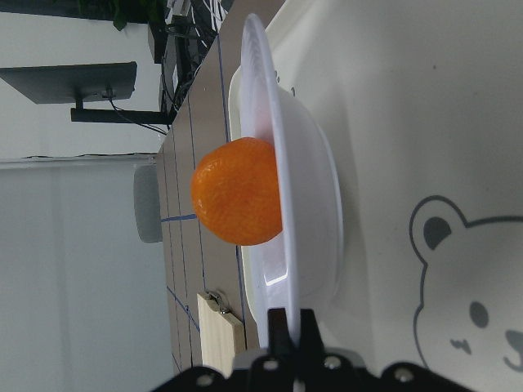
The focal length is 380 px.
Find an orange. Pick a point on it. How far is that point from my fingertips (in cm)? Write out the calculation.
Where the fingertips would meet: at (291, 332), depth: about 16.0 cm
Orange: at (234, 193), depth: about 15.8 cm
Ahead = object depth - fingertip depth = 15.8 - 16.0 = -0.2 cm
Right of the fingertips: about -2.3 cm
Down from the fingertips: about -5.9 cm
Straight-line distance = sqrt(ahead^2 + right^2 + down^2) = sqrt((-0.2)^2 + (-2.3)^2 + (-5.9)^2) = 6.3 cm
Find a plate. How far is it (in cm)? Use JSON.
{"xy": [289, 269], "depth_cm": 12.4}
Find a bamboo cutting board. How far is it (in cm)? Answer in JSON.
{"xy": [222, 335], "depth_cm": 52.9}
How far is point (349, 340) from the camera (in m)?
0.249
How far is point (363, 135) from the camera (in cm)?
22.4
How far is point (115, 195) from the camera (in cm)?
231.4
